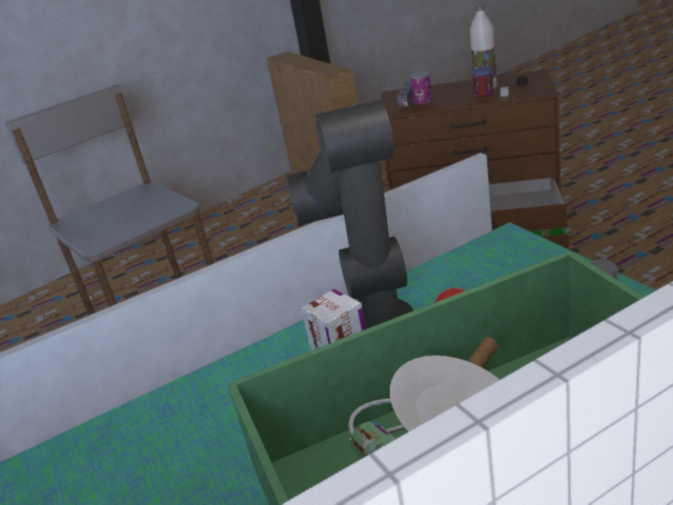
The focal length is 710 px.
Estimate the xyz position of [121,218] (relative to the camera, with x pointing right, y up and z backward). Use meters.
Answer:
(-0.762, 0.121, -2.516)

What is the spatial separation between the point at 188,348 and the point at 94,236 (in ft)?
3.776

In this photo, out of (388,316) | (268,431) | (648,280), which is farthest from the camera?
(648,280)

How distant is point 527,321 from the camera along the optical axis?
119.7 cm

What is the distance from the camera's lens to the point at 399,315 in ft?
4.401

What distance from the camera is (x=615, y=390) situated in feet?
1.094

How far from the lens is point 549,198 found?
2.819 meters

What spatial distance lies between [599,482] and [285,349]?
3.410 ft

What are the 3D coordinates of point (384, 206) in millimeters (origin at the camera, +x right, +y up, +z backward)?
(81, 78, -1206)

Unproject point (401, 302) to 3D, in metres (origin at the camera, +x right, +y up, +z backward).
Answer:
(0.125, -0.097, -1.377)

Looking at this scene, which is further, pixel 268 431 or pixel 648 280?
pixel 648 280

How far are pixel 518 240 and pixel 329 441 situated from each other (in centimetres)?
68.7

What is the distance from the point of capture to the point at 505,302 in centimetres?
116.0

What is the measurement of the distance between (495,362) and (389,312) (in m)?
0.216

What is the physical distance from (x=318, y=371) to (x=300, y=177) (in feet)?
1.242

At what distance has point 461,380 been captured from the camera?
3.378 ft

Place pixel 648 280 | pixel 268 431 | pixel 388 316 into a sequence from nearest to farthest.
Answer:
pixel 268 431
pixel 388 316
pixel 648 280

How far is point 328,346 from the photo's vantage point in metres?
1.067

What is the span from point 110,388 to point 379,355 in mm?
581

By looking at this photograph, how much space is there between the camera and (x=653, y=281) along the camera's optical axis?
2429 mm

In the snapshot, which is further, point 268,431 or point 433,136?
point 433,136

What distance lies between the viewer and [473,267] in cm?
150.5
